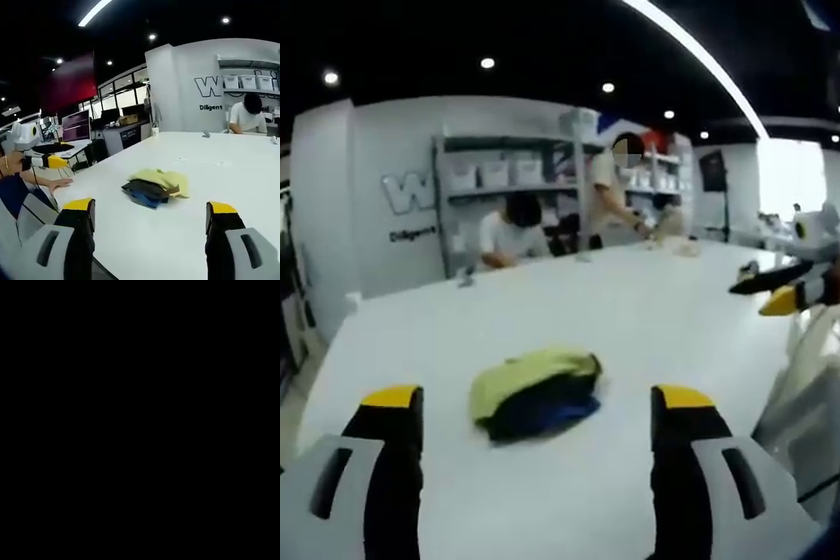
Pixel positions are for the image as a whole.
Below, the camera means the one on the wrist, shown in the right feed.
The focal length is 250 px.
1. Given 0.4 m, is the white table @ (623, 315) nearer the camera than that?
no
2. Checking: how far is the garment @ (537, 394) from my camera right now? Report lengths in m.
0.351 m from the camera.
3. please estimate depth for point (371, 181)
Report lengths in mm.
Close to 1901 mm.
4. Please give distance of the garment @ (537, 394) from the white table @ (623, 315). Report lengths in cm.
~39.6 cm
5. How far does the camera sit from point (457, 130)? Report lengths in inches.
Approximately 91.2 in.
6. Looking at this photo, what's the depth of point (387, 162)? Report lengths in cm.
Point (387, 162) sits about 195.3 cm away.
